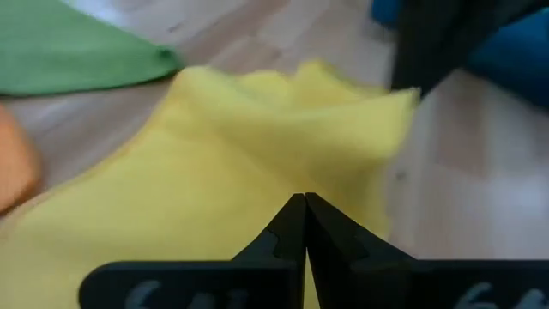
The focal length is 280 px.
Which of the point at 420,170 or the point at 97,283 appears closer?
the point at 97,283

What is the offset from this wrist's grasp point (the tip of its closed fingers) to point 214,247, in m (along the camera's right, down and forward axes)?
(-0.038, 0.021, 0.013)

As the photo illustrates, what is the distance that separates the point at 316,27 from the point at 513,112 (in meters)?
0.201

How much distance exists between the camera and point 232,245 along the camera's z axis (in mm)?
123

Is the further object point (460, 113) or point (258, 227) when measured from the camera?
point (460, 113)

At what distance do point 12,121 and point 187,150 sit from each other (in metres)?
0.099

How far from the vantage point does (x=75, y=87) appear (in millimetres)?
185

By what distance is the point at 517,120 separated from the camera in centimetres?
23.0

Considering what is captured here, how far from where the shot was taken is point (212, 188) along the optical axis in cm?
13.9

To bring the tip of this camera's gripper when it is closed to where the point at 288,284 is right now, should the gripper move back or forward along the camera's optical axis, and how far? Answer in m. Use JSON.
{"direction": "back", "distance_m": 0.074}

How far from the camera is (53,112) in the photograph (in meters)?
0.171

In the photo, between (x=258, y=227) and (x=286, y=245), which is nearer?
(x=286, y=245)

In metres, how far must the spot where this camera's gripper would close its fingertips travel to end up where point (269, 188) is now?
0.032

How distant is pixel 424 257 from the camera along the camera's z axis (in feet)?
0.454

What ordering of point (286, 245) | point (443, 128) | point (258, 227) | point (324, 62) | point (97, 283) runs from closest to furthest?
1. point (97, 283)
2. point (286, 245)
3. point (258, 227)
4. point (443, 128)
5. point (324, 62)

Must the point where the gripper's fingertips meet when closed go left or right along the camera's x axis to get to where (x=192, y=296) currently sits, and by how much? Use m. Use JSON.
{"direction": "left", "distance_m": 0.021}

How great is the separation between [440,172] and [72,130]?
9.04 inches

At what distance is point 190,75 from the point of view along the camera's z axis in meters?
0.166

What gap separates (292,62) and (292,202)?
0.594 ft

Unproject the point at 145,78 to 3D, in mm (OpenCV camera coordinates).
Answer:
(-95, -57, 200)

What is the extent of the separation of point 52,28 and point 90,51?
4.9 centimetres

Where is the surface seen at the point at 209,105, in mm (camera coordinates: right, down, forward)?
(-37, -29, 154)

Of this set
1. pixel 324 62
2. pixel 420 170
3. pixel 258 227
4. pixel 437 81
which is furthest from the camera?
pixel 324 62

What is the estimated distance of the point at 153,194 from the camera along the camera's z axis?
0.136m

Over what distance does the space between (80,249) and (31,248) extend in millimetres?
19

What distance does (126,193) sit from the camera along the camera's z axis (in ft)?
0.442

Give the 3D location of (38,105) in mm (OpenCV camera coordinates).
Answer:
(-151, -33, 173)
